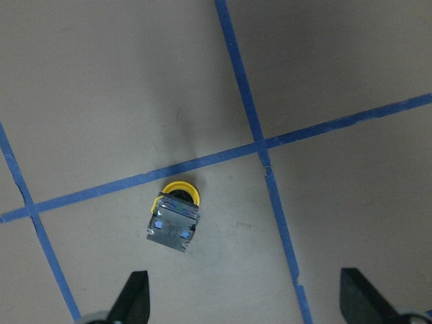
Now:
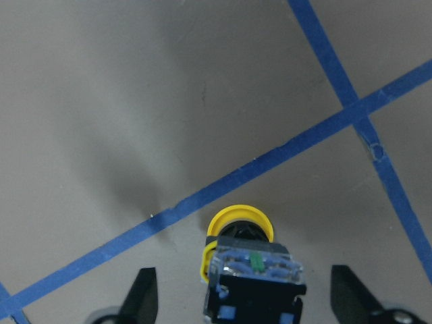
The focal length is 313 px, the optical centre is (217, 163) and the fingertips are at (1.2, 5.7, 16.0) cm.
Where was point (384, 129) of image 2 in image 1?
[274, 159]
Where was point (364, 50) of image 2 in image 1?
[271, 113]
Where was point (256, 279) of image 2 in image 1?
[174, 212]
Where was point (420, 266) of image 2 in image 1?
[280, 243]
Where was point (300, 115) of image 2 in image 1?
[229, 140]
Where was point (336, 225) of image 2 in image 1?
[237, 206]
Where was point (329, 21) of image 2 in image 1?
[256, 93]
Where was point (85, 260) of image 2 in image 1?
[85, 192]
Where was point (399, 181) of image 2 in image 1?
[278, 190]
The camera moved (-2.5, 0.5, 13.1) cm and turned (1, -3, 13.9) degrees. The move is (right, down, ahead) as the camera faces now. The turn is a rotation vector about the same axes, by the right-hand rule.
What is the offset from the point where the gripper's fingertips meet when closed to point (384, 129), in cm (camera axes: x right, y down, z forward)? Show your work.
In image 1: (274, 159)
Lens distortion: small
With the camera's turn undone = (274, 159) rotated by (-1, 3, -13.9) degrees = (289, 149)
Parallax in x = 289 - 384 = -95 px
Pixels from centre = 289 - 217 = 72 px
Depth = (focal length * move right - pixels from centre * move ahead) / parallax = (313 * (-2.5) - 72 * 13.1) / (-95) = (-782.5 - 943.2) / (-95) = -1725.7 / (-95) = 18.2 cm
Right of the camera = (x - centre x) * depth / focal length = (384 - 217) * 18.2 / 313 = 9.7 cm
Down from the camera = (y - centre y) * depth / focal length = (129 - 163) * 18.2 / 313 = -2.0 cm
From the fingertips = (right, down, depth) - fingertips = (9.7, -2.0, 18.2) - (1.2, 5.7, 16.0) = (8.5, -7.7, 2.2) cm
Is that point where the fingertips would close? no
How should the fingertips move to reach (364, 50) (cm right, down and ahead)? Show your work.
In image 1: (271, 113)
Lens distortion: small
With the camera's turn undone = (271, 113) rotated by (-1, 3, -13.9) degrees = (275, 105)
Parallax in x = 275 - 364 = -89 px
Pixels from centre = 275 - 217 = 58 px
Depth = (focal length * move right - pixels from centre * move ahead) / parallax = (313 * (-2.5) - 58 * 13.1) / (-89) = (-782.5 - 759.8) / (-89) = -1542.3 / (-89) = 17.3 cm
Right of the camera = (x - centre x) * depth / focal length = (364 - 217) * 17.3 / 313 = 8.1 cm
Down from the camera = (y - centre y) * depth / focal length = (50 - 163) * 17.3 / 313 = -6.2 cm
From the fingertips = (right, down, depth) - fingertips = (8.1, -6.2, 17.3) - (1.2, 5.7, 16.0) = (6.9, -11.9, 1.3) cm
Is that point where the fingertips would close? no
